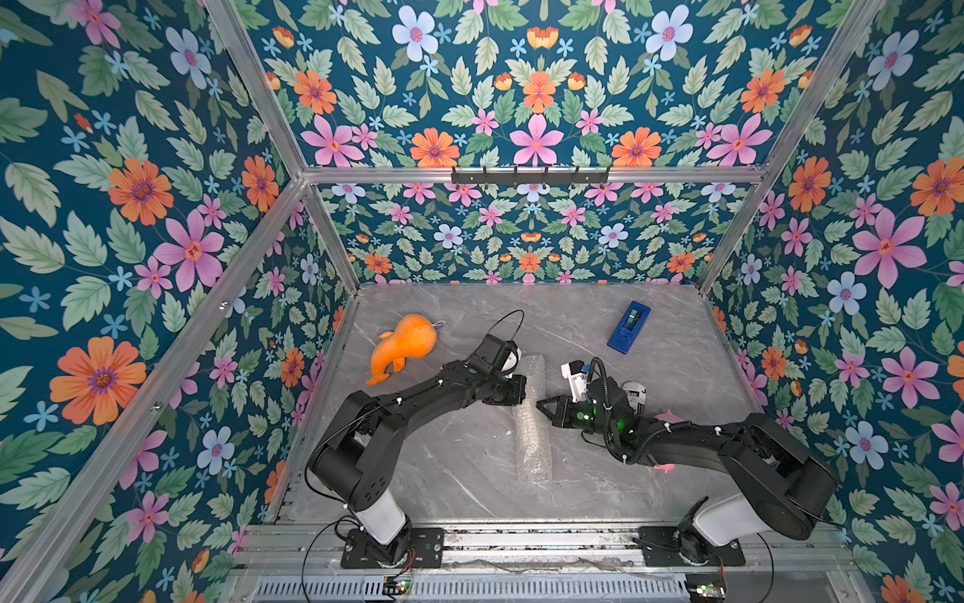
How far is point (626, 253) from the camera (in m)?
1.173
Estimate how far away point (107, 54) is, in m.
0.520
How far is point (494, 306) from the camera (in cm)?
117.9
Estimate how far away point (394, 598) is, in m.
0.708
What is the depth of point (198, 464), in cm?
67.4
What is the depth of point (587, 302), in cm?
118.8
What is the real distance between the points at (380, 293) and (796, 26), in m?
1.217
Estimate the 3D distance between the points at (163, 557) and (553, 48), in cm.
114.7
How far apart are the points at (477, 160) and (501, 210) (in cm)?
15.9
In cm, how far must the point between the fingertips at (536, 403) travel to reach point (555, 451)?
13.0
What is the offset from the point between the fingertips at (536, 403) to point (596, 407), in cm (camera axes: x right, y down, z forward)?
10.2, -2.9, -16.1
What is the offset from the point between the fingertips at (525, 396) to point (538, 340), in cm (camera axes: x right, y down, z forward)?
4.8, -12.4, 20.5
